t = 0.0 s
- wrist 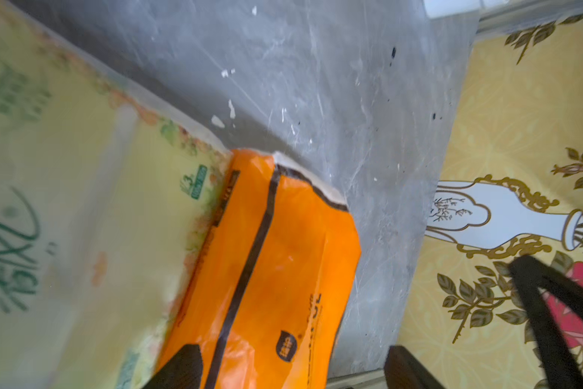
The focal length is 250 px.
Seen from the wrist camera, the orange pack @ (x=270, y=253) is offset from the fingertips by 9 mm left.
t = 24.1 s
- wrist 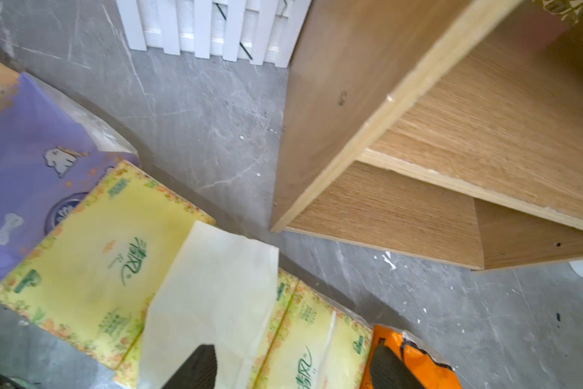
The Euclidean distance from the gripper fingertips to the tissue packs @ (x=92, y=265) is 163 mm.
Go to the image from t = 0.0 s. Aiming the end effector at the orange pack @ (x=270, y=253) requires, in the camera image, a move up.
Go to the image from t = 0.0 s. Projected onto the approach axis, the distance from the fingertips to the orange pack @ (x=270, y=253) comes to 35 mm.
